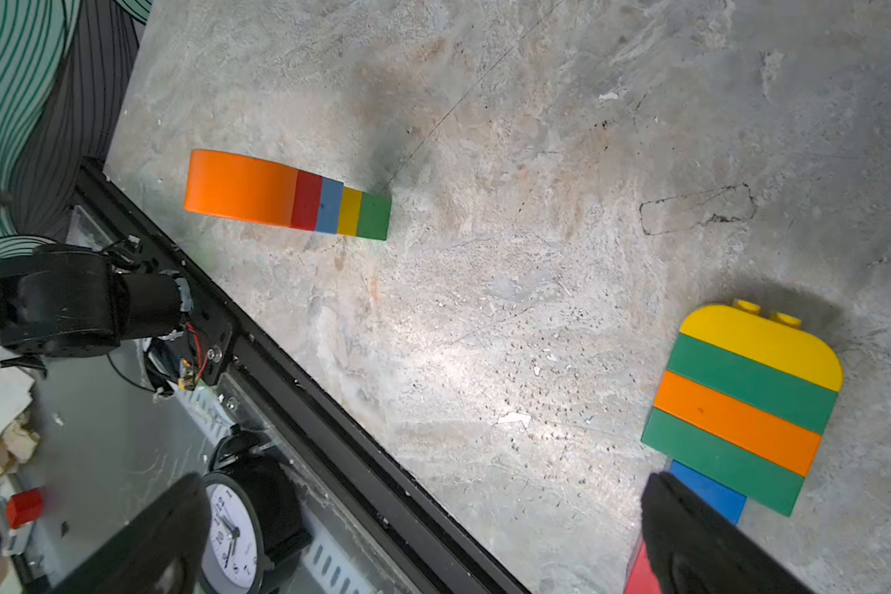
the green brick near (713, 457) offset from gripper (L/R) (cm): 14 right
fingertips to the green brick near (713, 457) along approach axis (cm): 9
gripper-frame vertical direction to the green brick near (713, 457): down
